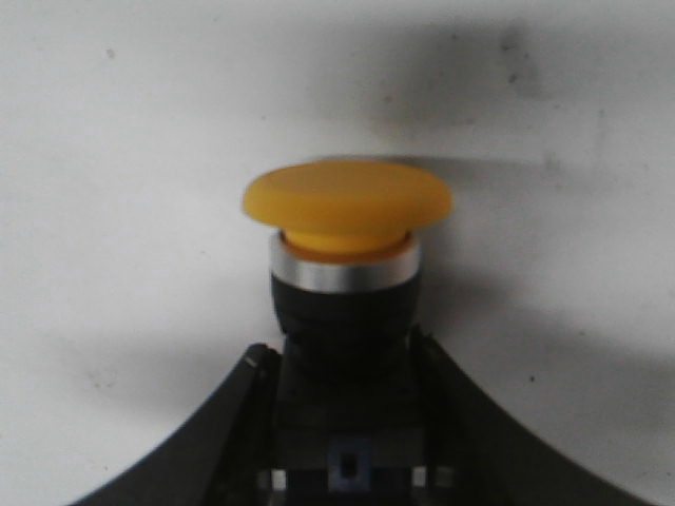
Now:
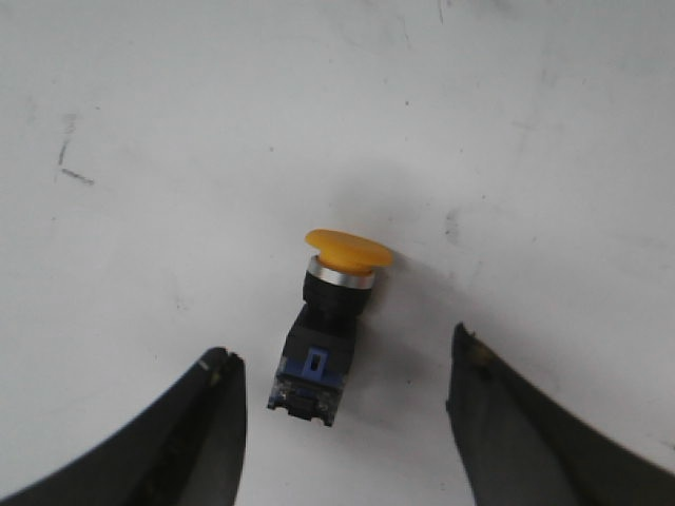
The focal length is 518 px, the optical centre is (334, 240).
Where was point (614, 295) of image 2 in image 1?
out of view
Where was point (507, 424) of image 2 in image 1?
on the gripper
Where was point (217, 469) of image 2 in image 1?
on the gripper
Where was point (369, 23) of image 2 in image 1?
out of view
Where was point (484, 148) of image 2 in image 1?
out of view
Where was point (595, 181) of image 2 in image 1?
out of view
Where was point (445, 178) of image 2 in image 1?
out of view
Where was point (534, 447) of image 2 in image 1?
on the gripper
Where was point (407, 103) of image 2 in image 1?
out of view
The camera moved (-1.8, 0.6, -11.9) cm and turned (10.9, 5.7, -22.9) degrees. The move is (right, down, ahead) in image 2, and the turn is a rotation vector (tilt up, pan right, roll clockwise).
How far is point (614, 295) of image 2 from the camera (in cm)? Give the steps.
Same point in image 1: out of view, so can't triangulate
Depth ≈ 23.8 cm
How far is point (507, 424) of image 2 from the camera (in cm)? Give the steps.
Same point in image 1: it moves with the camera, so can't triangulate
Depth ≈ 8.1 cm
